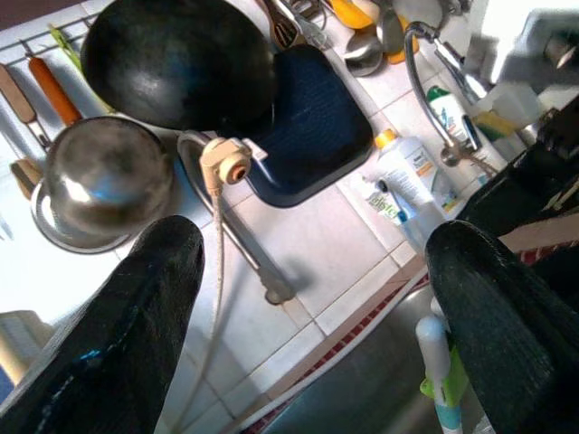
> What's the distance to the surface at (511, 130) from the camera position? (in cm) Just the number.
70.4
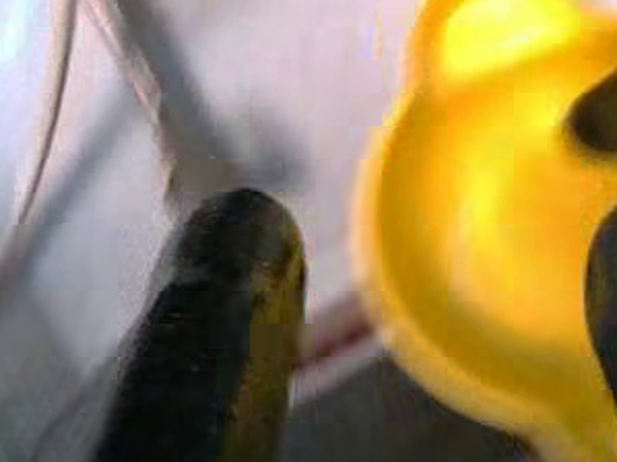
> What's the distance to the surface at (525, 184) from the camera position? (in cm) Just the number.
21.4
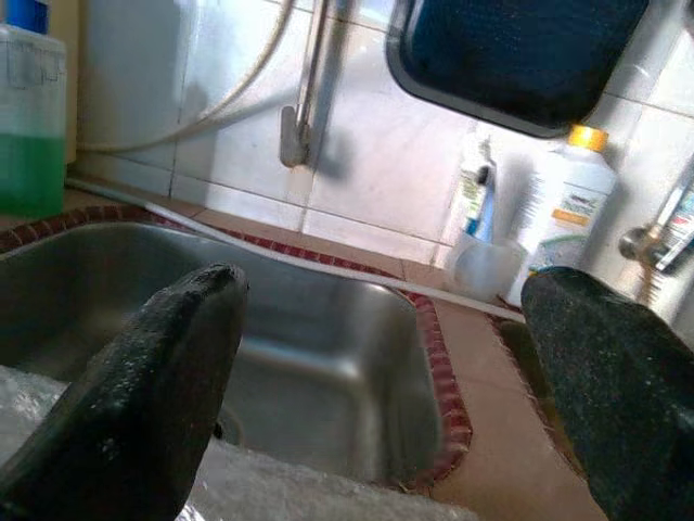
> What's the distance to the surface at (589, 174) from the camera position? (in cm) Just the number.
48.8
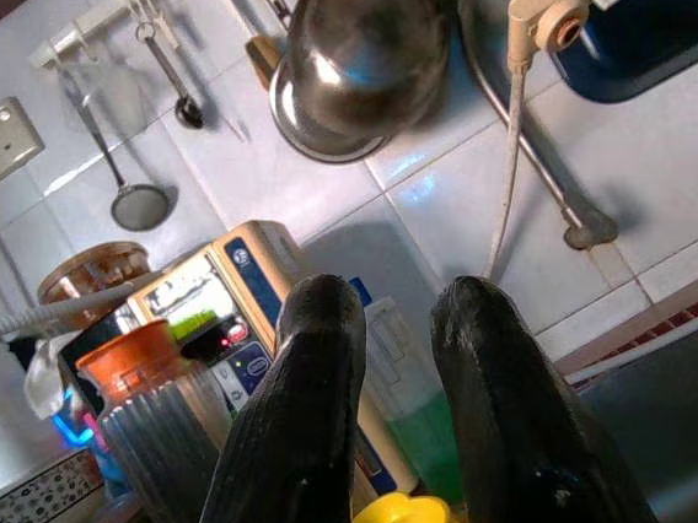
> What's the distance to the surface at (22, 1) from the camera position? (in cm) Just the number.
66.4
